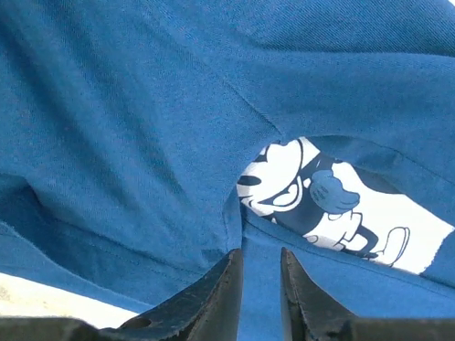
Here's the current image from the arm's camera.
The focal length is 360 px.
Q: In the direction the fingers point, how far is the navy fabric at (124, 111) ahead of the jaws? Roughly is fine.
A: Around 6 centimetres.
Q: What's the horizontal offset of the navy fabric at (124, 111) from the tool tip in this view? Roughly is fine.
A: Left by 6 centimetres.
